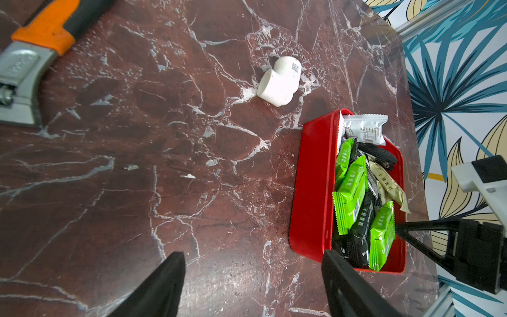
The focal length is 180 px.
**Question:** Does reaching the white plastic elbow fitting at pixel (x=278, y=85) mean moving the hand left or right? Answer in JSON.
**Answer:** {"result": "right"}

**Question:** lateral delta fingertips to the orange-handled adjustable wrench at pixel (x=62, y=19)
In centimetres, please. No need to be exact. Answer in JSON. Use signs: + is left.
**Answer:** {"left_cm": 14}

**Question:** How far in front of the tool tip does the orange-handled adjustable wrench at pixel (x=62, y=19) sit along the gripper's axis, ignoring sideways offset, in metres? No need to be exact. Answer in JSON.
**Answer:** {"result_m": 0.10}

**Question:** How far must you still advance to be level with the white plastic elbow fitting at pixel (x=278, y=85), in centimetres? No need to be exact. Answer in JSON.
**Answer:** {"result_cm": 17}

